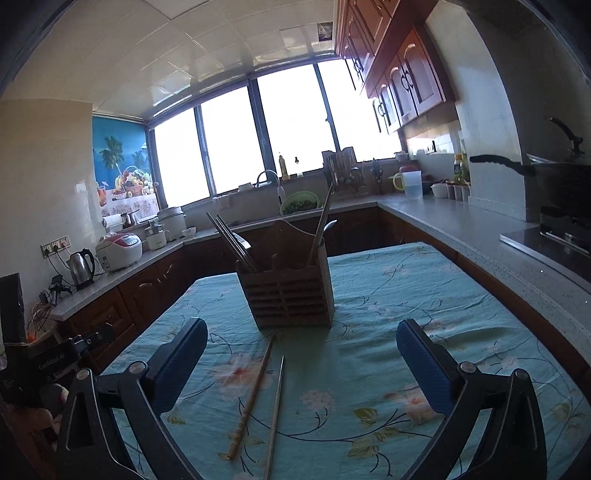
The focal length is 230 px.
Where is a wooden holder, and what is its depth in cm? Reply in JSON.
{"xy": [292, 294], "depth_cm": 37.0}
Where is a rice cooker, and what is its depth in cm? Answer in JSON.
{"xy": [120, 250], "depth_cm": 105.5}
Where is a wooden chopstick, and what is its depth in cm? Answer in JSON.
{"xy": [239, 434], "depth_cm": 19.2}
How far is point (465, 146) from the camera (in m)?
0.68
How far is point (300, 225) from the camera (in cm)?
145.6
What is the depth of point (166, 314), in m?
0.54
